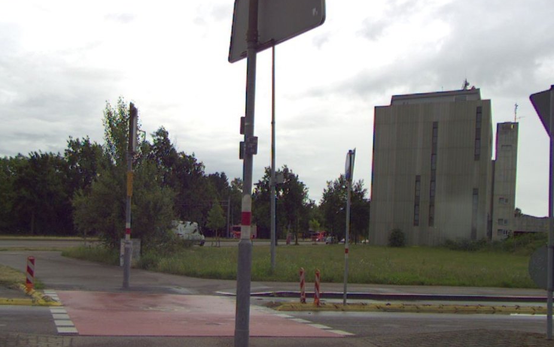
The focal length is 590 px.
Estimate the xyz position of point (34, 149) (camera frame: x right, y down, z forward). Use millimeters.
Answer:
(-30997, -3184, 72097)

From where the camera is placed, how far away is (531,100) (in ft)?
29.0

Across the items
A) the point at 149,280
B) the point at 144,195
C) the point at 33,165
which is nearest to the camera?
the point at 149,280

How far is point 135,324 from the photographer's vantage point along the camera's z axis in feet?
24.5

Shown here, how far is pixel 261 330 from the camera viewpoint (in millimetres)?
7667

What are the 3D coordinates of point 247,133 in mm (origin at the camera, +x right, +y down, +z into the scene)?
(-347, -432, 6804)

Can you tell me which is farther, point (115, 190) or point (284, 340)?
point (115, 190)

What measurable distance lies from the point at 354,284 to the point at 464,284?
3.96 m

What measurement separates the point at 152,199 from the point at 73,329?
1573cm

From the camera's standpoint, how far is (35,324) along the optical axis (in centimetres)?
700

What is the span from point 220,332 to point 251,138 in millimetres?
2357

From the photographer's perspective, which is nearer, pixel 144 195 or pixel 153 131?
pixel 144 195

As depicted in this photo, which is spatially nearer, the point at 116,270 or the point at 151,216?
the point at 116,270

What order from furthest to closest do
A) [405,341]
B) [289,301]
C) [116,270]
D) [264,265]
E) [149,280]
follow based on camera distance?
[264,265] > [116,270] > [149,280] > [289,301] > [405,341]

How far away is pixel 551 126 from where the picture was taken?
28.1ft

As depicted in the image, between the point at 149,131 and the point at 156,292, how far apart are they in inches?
1663

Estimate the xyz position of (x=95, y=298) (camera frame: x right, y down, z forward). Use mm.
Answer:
(-3294, 2161, 10213)

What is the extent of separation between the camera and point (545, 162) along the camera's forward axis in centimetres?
861

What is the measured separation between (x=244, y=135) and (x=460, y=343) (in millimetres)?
3522

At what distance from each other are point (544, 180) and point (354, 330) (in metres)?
3.12

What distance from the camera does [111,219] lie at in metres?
23.8

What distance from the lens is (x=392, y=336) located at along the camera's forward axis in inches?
307

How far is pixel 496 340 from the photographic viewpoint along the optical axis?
24.8 feet
